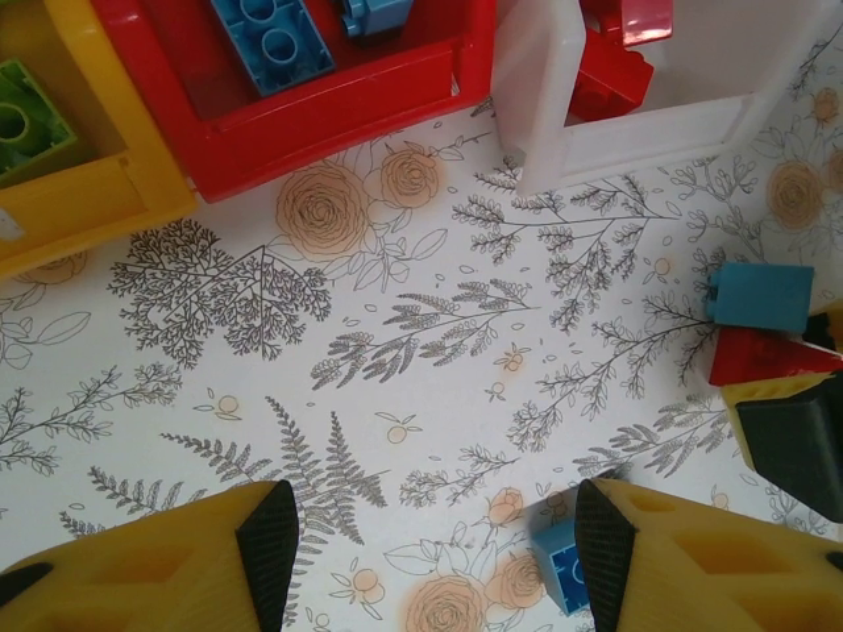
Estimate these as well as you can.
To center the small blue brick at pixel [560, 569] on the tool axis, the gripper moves 5.8 centimeters to the right and 13.1 centimeters down.
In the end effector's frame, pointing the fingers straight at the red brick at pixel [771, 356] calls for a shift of 17.5 centimeters to the right and 6.0 centimeters down.
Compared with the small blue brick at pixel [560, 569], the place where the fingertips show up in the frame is higher.
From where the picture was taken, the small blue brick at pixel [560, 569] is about 23.0 centimeters away.
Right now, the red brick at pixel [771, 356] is 24.3 centimeters from the gripper tips.
